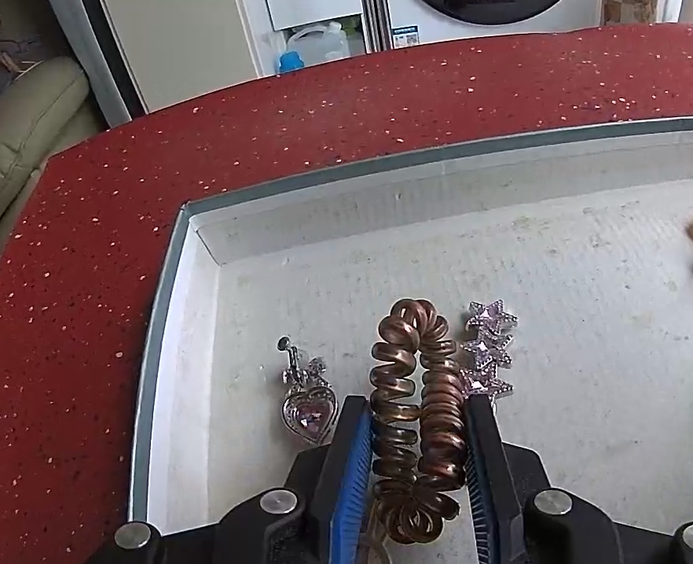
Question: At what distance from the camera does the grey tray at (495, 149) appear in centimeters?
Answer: From the viewpoint of this photo, the grey tray at (495, 149) is 17.5 centimetres away.

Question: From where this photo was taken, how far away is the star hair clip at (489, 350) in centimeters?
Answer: The star hair clip at (489, 350) has a depth from the camera of 14.7 centimetres.

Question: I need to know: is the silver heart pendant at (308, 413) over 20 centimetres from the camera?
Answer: no

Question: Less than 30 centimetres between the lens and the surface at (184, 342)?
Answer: yes

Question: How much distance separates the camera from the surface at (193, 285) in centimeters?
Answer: The surface at (193, 285) is at a depth of 18.0 centimetres.

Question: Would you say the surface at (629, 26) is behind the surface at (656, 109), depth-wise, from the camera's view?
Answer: yes

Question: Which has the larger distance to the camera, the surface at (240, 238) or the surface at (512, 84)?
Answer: In terms of distance to the camera, between the surface at (240, 238) and the surface at (512, 84) the larger belongs to the surface at (512, 84).

